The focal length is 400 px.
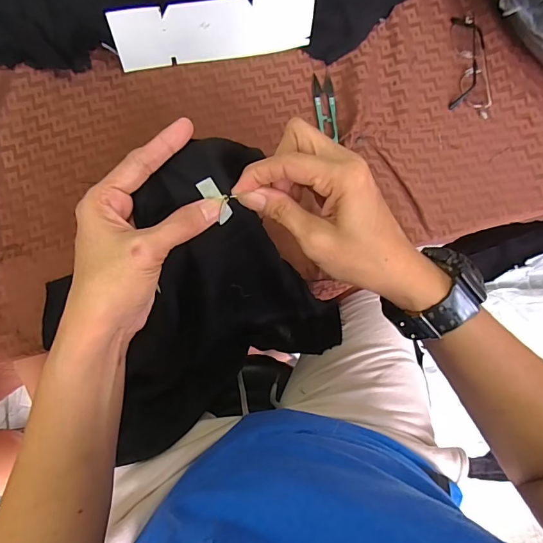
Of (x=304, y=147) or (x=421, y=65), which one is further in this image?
(x=421, y=65)

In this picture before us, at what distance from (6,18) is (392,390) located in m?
0.603

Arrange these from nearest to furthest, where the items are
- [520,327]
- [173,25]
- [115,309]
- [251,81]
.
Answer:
[115,309] → [173,25] → [251,81] → [520,327]

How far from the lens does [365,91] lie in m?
0.492

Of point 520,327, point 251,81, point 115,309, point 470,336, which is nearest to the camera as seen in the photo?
point 115,309

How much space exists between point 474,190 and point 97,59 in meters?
0.484

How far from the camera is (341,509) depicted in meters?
0.261

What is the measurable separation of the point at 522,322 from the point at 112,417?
1.818 ft

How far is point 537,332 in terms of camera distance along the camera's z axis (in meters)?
0.576

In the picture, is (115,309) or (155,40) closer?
(115,309)

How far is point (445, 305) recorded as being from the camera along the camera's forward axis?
0.882ft

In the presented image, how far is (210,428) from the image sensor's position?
0.486 m

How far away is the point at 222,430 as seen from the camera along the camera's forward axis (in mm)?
480

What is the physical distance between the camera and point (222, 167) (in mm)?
277

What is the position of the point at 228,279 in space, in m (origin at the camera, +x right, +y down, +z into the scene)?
(-0.042, 0.008, 0.384)

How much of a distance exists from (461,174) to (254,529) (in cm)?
44.3

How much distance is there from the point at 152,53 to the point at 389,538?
521 mm

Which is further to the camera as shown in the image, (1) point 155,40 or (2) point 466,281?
(1) point 155,40

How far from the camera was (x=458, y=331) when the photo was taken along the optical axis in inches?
10.81

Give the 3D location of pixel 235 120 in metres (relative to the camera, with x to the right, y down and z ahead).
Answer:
(-0.044, -0.183, 0.484)

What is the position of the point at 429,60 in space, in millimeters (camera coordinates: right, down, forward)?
(201, -270, 522)

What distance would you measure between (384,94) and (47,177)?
41.8cm

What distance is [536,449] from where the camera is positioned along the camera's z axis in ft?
0.953
